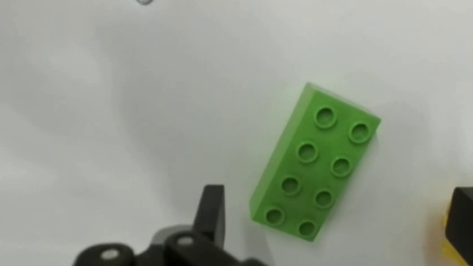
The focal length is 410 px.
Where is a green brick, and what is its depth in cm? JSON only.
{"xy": [314, 165], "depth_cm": 17.9}
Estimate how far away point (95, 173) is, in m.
0.195
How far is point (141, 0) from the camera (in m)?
0.167
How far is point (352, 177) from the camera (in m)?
0.203
